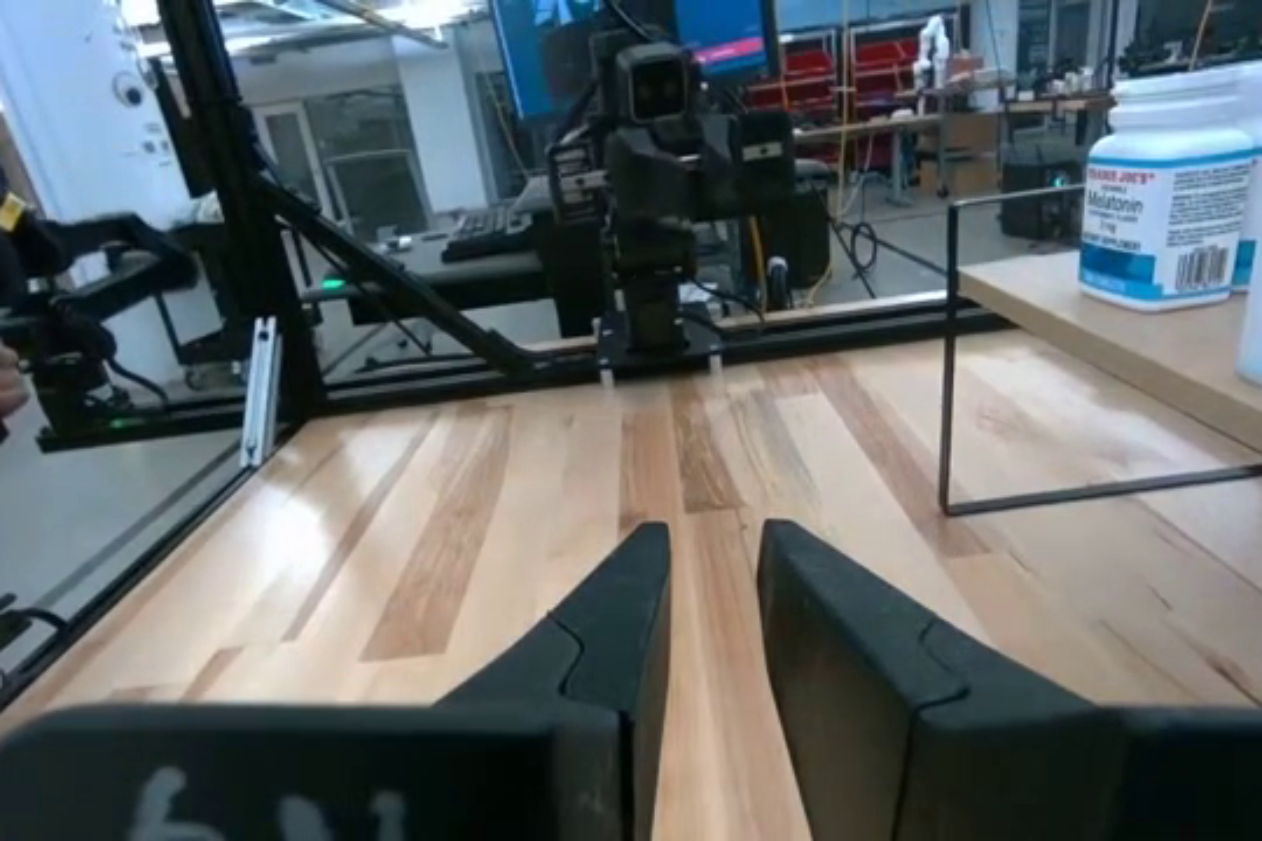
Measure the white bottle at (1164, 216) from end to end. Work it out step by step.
Physical size: about 8.4 cm
Edge pixels: (1156, 308), (1177, 76)
Size in pixels = sqrt((1177 - 1156)^2 + (308 - 76)^2) = 233 px
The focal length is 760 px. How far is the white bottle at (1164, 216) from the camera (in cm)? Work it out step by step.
Depth = focal length * physical size / size in pixels = 760 * 8.4 / 233 = 27.4 cm
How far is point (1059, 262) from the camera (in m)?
0.372
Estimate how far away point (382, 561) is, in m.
0.482
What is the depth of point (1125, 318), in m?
0.287
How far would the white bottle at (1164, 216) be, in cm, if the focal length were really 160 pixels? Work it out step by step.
Depth = focal length * physical size / size in pixels = 160 * 8.4 / 233 = 5.8 cm
